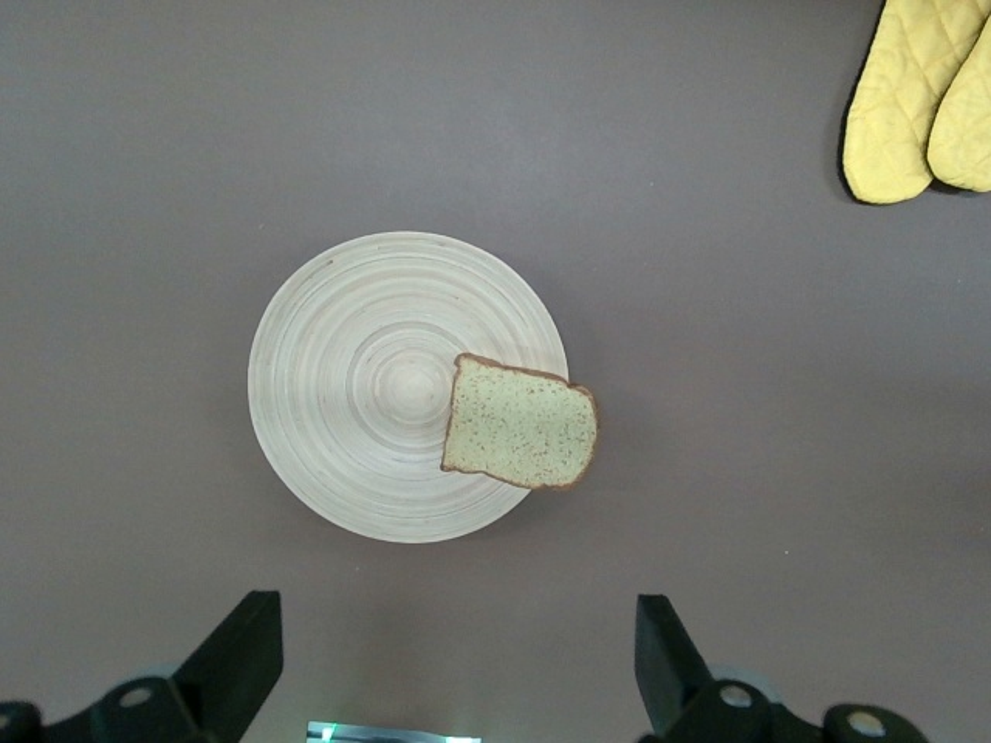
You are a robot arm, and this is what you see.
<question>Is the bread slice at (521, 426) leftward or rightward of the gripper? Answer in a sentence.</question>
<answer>In the photo, the bread slice at (521, 426) is found to the right of the gripper.</answer>
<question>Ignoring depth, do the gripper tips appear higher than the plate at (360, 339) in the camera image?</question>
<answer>No.</answer>
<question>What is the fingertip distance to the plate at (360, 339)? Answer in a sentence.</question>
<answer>The Euclidean distance from the gripper fingertips to the plate at (360, 339) is 44.1 cm.</answer>
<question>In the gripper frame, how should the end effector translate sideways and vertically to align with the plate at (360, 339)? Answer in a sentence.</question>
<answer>The sideways and vertical offset from the gripper's axis to the plate at (360, 339) is 12.5 cm left and 6.3 cm up.</answer>
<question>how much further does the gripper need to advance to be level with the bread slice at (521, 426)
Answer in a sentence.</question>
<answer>The bread slice at (521, 426) lies ahead of the gripper tips, along the gripper axis, by 39.3 cm.</answer>
